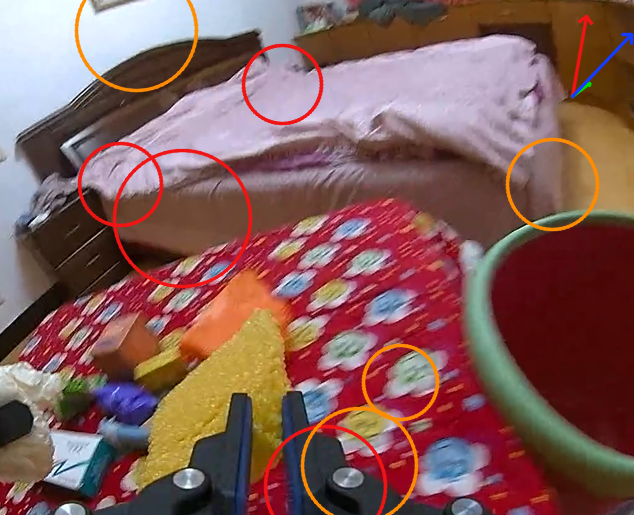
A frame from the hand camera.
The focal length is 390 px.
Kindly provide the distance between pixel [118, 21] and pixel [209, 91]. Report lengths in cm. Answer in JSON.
{"value_cm": 83.7}

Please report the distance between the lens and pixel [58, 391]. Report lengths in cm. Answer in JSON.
{"value_cm": 17.1}

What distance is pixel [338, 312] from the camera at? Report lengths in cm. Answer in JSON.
{"value_cm": 32.4}

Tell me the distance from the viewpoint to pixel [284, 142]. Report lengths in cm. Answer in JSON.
{"value_cm": 104.4}

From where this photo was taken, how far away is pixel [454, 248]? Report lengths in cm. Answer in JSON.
{"value_cm": 50.3}

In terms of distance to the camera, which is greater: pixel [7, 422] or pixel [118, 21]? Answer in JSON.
{"value": "pixel [118, 21]"}

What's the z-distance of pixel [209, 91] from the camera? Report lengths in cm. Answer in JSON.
{"value_cm": 236.9}

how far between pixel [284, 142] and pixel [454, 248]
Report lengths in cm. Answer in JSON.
{"value_cm": 67.6}

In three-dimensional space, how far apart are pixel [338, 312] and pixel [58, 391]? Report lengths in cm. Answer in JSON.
{"value_cm": 22.4}

